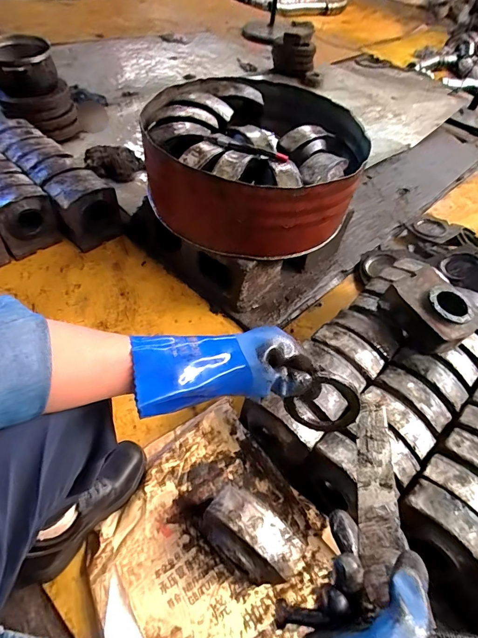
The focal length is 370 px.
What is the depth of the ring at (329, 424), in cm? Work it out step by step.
Opposite edges: (299, 424), (349, 385)
Real span ~ 7.7 cm
Apparent span = sqrt((349 - 299)**2 + (424 - 385)**2) = 63 px
Distance from the camera = focal length * real span / apparent span = 370 * 7.7 / 63 = 45.2 cm
